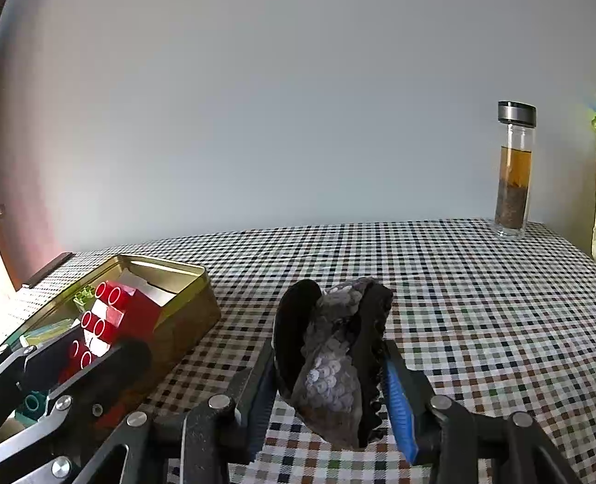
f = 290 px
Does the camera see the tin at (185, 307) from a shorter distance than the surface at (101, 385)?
no
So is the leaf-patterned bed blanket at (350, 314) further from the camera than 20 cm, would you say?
can't see any leaf-patterned bed blanket
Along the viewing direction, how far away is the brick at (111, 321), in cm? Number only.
9.9
